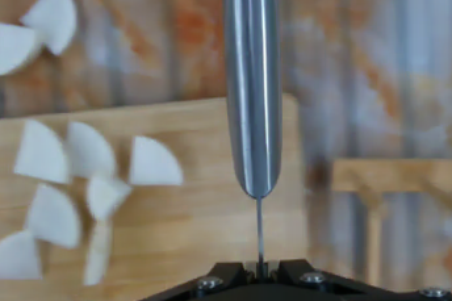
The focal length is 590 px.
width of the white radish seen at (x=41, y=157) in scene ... 3.3 cm
